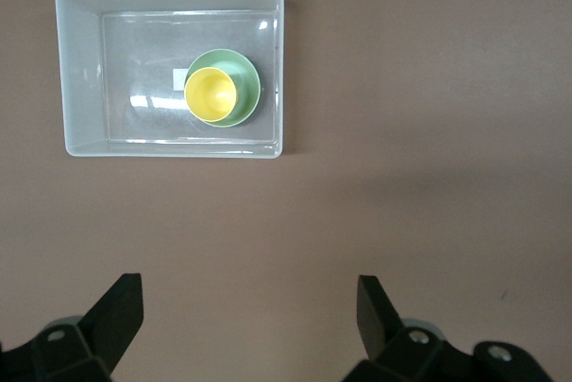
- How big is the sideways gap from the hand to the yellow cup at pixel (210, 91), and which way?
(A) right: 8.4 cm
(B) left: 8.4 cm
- B
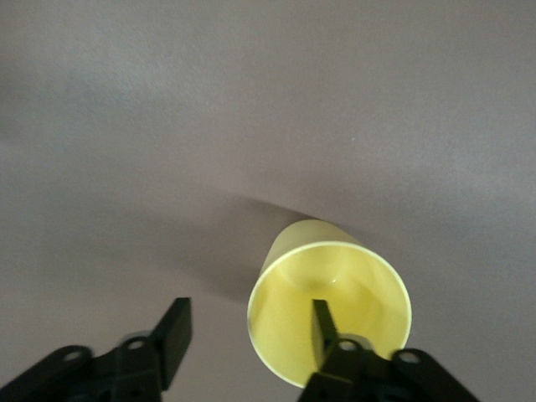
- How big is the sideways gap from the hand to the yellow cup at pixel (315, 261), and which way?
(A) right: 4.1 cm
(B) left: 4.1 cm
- A
